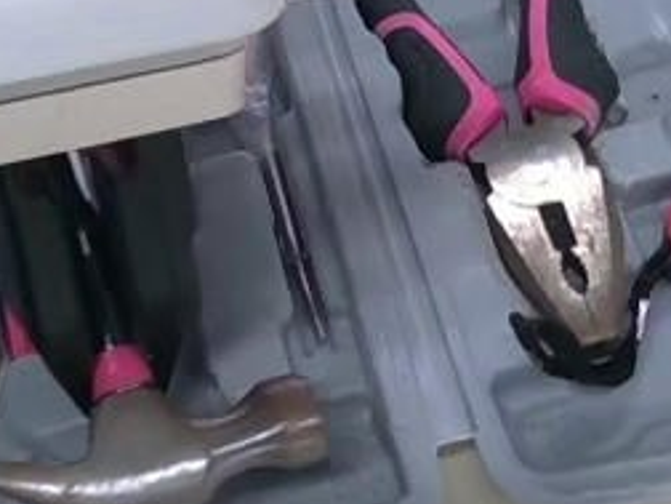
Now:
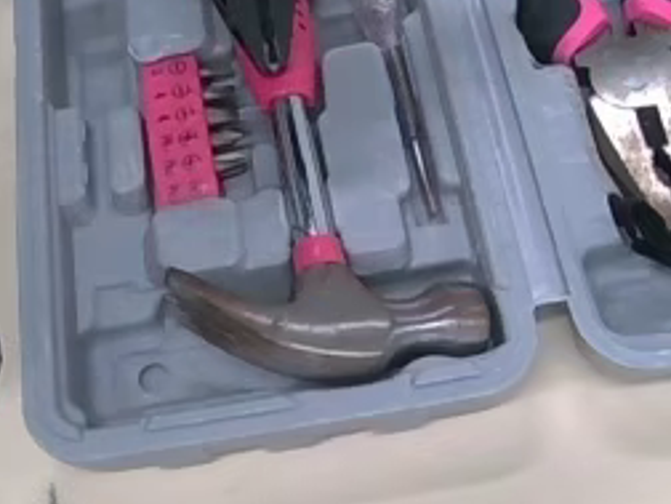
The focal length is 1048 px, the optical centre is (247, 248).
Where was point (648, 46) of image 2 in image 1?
[547, 134]
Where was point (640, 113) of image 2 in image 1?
[544, 211]
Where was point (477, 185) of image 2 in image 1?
[367, 308]
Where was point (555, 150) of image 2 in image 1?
[452, 262]
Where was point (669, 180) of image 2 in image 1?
[582, 284]
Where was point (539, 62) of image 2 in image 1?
[429, 160]
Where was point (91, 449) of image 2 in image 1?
out of view
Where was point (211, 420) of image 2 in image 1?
out of view
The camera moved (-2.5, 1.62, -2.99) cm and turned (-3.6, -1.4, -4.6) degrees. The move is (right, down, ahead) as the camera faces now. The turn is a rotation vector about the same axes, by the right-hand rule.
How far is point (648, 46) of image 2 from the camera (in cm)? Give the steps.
Match in image 1: (547, 134)
Lens distortion: small
Corrected for the turn = (547, 134) rotated by (3.6, 1.4, 4.6) degrees = (588, 92)
Disparity in x = 588 - 648 = -60 px
Pixels from centre = 588 - 247 = 341 px
Depth = (focal length * move right - pixels from centre * move ahead) / disparity = (1048 * (-2.5) - 341 * (-2.99)) / (-60) = (-2620 - (-1019.59)) / (-60) = -1600.41 / (-60) = 26.7 cm
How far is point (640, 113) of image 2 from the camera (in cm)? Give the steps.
Match in image 1: (544, 211)
Lens distortion: small
Corrected for the turn = (544, 211) rotated by (3.6, 1.4, 4.6) degrees = (578, 170)
Disparity in x = 578 - 640 = -62 px
Pixels from centre = 578 - 247 = 331 px
Depth = (focal length * move right - pixels from centre * move ahead) / disparity = (1048 * (-2.5) - 331 * (-2.99)) / (-62) = (-2620 - (-989.69)) / (-62) = -1630.31 / (-62) = 26.3 cm
